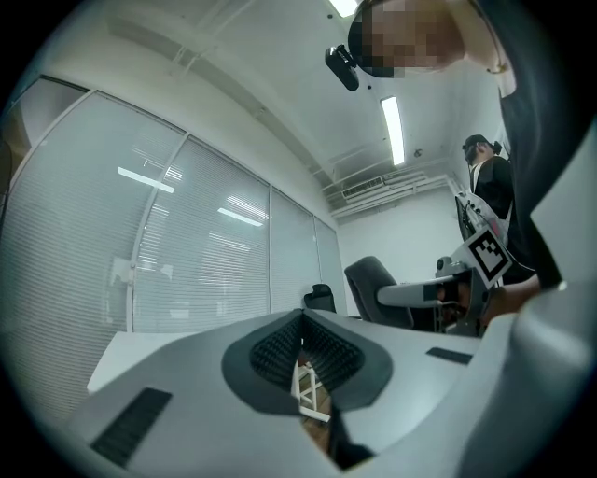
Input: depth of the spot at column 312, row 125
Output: roughly 1832 mm
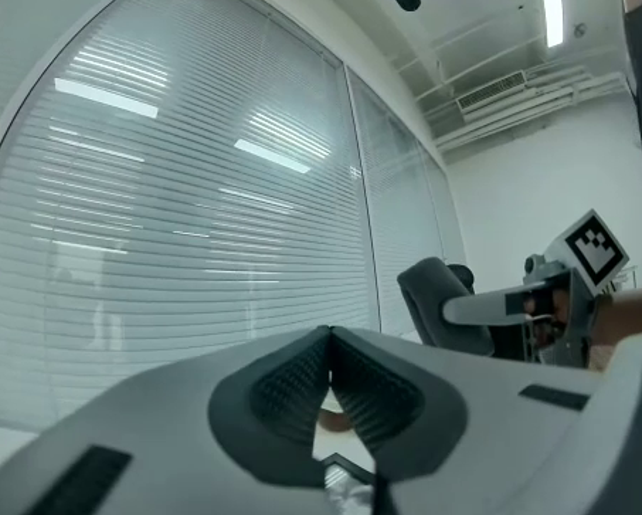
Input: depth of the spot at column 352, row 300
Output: roughly 713 mm
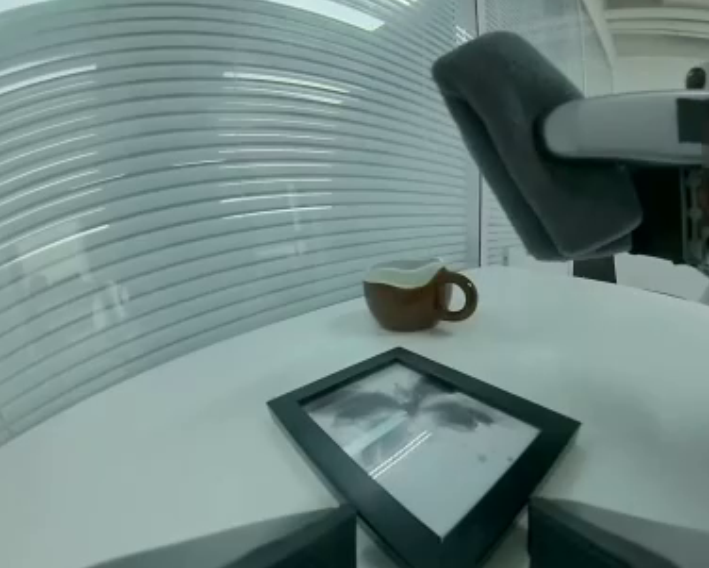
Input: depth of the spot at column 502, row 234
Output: roughly 750 mm
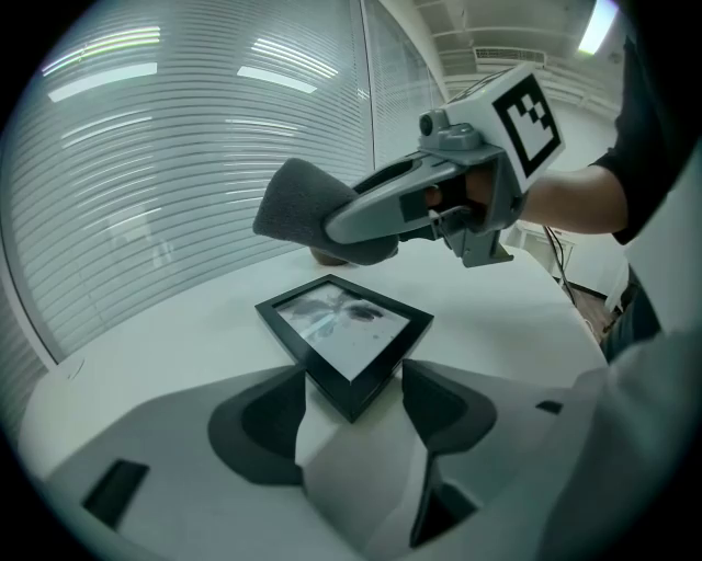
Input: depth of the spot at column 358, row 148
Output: roughly 522 mm
